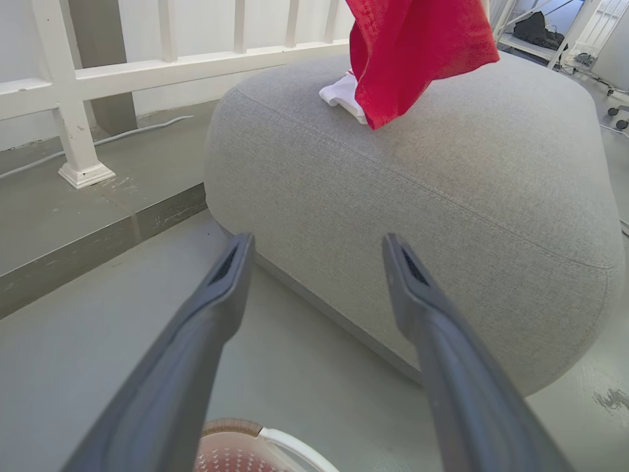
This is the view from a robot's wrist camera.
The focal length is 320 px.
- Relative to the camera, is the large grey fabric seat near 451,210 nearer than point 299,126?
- Yes.
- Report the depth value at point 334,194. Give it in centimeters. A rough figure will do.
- 37 cm.
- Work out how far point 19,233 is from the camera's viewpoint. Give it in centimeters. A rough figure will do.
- 47 cm.
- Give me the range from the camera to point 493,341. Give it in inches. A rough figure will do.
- 13 in.
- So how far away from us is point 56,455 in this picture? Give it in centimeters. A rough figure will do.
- 35 cm.
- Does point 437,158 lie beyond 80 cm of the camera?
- No.
